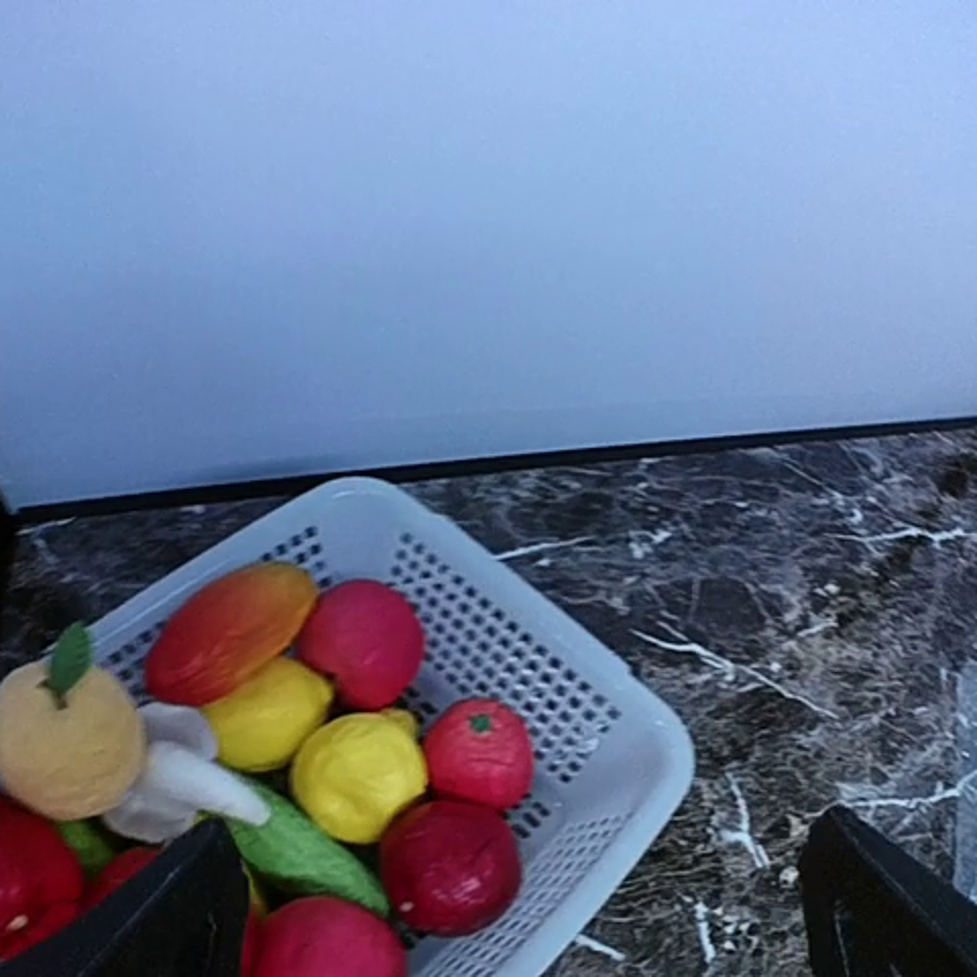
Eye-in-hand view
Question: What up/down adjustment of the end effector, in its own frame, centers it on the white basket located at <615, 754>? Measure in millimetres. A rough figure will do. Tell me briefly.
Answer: The gripper should go 183 millimetres down.

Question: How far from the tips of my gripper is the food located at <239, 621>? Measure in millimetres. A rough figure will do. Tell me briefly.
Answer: 273 millimetres, roughly.

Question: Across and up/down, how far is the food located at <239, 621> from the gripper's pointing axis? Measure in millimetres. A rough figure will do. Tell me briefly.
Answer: You'd move 139 millimetres left and 105 millimetres down.

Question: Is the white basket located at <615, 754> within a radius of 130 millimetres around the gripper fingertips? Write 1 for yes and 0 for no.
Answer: 0

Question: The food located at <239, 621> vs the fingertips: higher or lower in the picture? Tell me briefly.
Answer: The food located at <239, 621> is higher in the picture.

